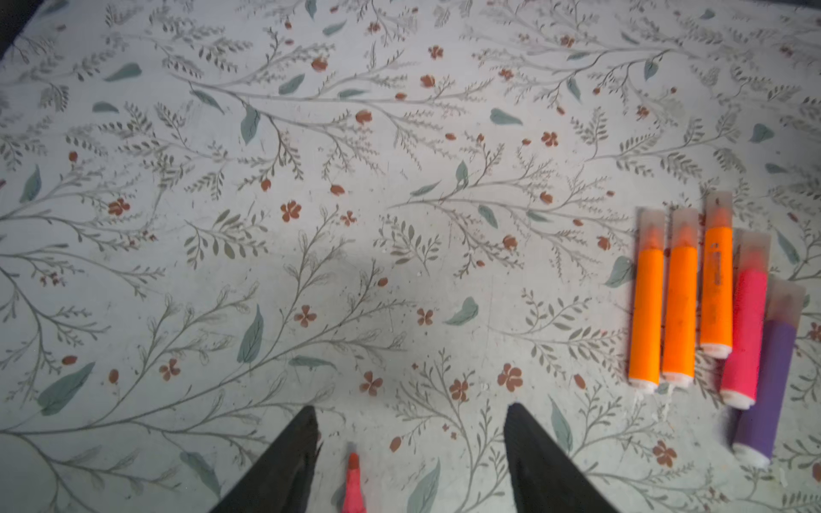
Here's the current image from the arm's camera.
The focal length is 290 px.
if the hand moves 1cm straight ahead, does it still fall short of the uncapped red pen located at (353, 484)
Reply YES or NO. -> YES
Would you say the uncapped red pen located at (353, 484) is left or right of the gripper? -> left
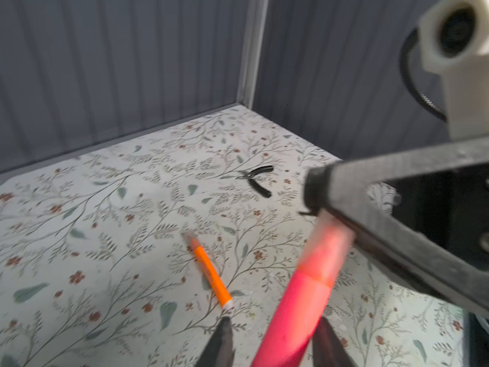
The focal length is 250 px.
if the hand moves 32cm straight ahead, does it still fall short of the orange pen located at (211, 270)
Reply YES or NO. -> NO
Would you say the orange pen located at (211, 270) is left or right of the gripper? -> left
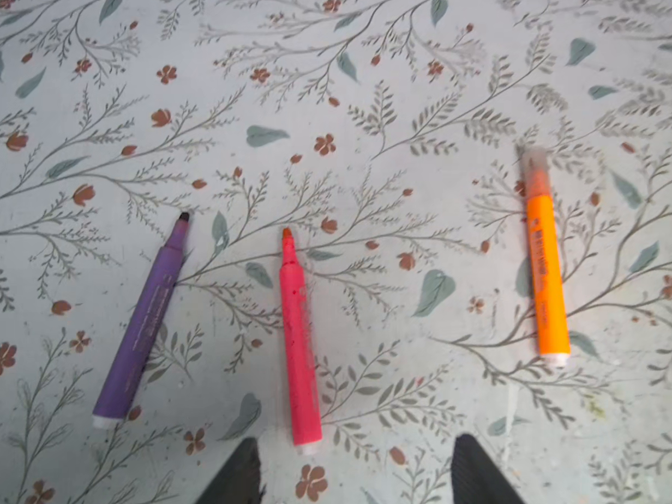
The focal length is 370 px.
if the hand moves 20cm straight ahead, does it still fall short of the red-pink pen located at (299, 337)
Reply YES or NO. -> NO
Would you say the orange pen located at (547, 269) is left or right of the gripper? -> right
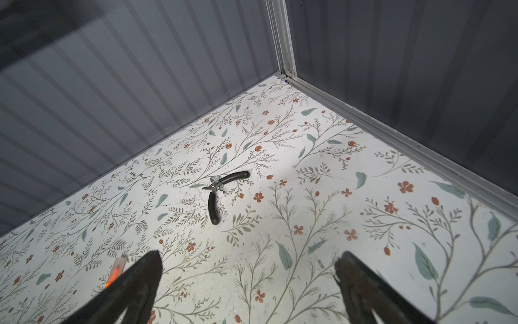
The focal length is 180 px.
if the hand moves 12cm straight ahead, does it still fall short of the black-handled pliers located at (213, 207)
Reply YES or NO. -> YES
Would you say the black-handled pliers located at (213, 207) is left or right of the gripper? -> left
